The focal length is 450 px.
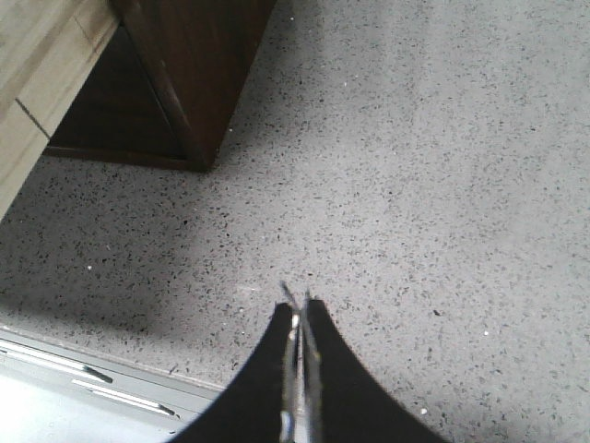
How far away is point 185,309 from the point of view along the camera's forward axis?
263mm

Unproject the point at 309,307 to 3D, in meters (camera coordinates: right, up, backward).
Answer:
(0.003, -0.023, -0.110)

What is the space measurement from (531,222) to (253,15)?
0.256 metres

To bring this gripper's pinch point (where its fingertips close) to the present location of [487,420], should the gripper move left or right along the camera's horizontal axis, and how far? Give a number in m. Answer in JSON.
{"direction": "right", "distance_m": 0.089}

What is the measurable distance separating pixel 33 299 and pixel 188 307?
9.8 centimetres

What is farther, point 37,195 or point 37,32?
point 37,195

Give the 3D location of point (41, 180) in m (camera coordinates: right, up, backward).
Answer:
(-0.185, 0.022, -0.327)

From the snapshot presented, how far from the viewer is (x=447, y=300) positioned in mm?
249

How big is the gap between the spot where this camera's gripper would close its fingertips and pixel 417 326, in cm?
14.4

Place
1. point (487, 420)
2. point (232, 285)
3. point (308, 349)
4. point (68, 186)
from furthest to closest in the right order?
1. point (68, 186)
2. point (232, 285)
3. point (487, 420)
4. point (308, 349)

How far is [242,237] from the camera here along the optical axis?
0.932ft

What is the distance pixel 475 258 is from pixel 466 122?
10.7 cm

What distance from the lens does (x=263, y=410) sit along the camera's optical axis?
70mm

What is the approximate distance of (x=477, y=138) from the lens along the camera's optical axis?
30.8cm

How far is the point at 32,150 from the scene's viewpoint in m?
0.180

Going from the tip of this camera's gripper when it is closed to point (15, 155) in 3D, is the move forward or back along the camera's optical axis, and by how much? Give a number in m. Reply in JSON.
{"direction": "forward", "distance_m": 0.055}

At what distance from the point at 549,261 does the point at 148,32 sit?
246 millimetres

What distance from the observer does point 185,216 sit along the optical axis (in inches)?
11.69

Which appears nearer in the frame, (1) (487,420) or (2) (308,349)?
(2) (308,349)

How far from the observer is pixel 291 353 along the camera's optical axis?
0.291 feet

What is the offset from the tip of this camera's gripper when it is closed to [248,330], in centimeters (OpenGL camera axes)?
(-2.9, -3.4, -13.5)

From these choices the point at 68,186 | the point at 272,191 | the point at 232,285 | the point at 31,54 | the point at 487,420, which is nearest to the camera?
the point at 31,54

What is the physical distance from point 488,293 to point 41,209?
29.2 cm

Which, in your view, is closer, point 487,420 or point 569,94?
point 487,420

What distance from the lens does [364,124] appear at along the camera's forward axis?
325mm

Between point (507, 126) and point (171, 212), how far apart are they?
0.769 feet

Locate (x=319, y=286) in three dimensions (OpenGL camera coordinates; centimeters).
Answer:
(1.2, -4.3, -26.1)
